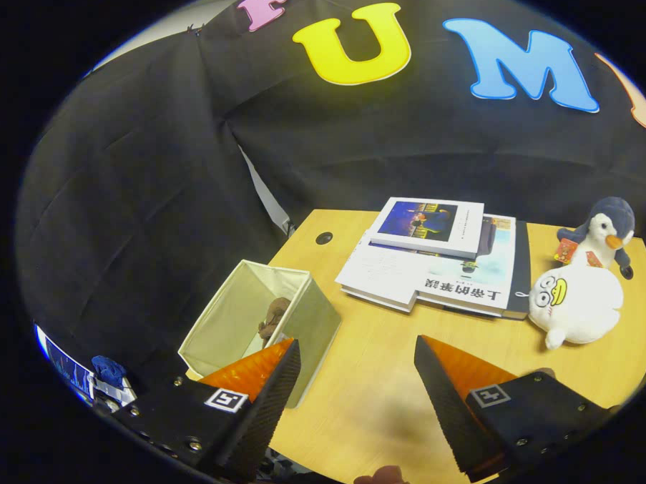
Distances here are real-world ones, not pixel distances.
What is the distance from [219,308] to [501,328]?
553 mm

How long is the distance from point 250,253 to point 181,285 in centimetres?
39.1

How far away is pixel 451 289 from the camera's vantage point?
34.6 centimetres

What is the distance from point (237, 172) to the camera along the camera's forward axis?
99.6 cm

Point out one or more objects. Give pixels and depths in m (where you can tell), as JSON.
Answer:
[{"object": "penguin plush", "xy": [604, 233]}, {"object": "light wooden table", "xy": [379, 384], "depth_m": 0.332}, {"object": "white round toy", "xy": [579, 305]}]

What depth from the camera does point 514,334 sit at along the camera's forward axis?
279mm

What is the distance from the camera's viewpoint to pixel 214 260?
990 mm

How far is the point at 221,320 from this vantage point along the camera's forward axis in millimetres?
444

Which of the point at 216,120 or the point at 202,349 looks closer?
the point at 202,349

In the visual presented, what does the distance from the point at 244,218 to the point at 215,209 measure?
0.159 m

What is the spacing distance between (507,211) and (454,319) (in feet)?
1.381

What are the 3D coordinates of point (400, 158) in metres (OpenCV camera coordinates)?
(0.217, -0.282, 0.614)

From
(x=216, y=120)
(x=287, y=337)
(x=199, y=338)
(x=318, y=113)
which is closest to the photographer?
(x=287, y=337)

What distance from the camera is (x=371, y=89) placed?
496 millimetres

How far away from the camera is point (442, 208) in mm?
475

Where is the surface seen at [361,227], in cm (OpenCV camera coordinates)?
(11.6, -5.0, 70.2)

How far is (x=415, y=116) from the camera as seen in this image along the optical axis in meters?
0.494

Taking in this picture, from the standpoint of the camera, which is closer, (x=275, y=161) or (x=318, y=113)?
(x=318, y=113)
